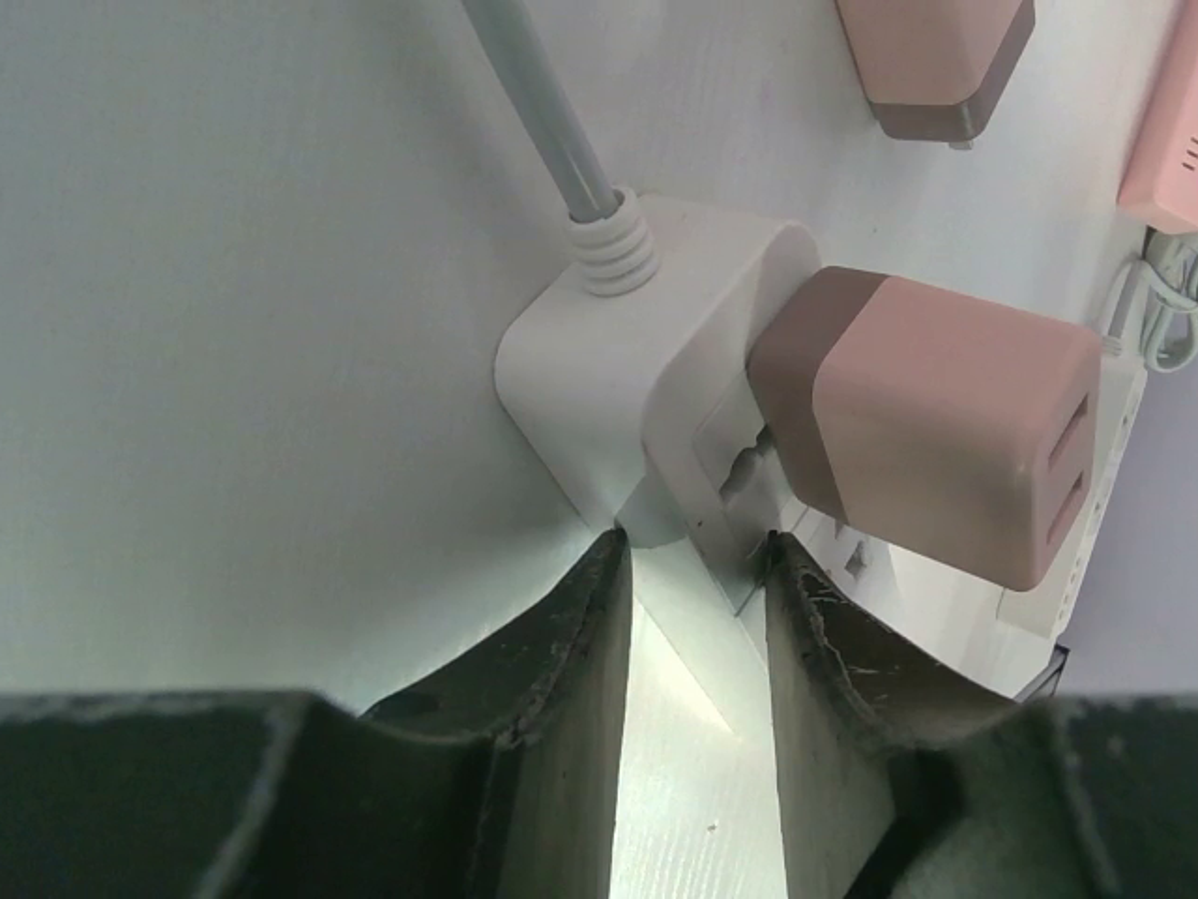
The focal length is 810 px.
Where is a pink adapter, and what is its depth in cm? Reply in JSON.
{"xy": [925, 388], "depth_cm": 10.9}
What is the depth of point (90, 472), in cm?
8.4
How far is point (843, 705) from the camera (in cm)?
7.3
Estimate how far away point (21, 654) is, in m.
0.08
